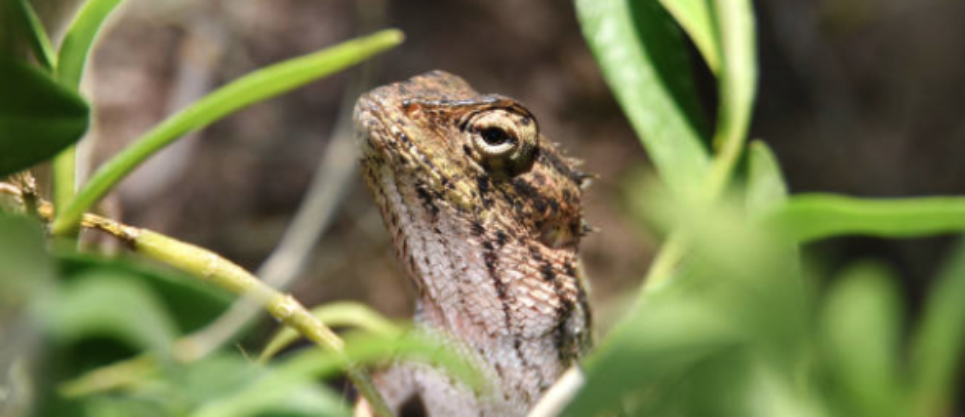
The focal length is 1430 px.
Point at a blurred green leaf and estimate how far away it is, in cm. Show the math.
Location: (220, 109)
Edges: (53, 224), (394, 30)
Size in the image = √((394 - 53)² + (224 - 30)²) = 392 px
Physical size ≈ 4.0 cm
Distance = focal length × physical size / size in the image = 1430 × 4.0 / 392 = 14.6 cm
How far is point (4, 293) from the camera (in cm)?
11.8
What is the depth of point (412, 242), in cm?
20.9
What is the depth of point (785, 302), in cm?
11.0
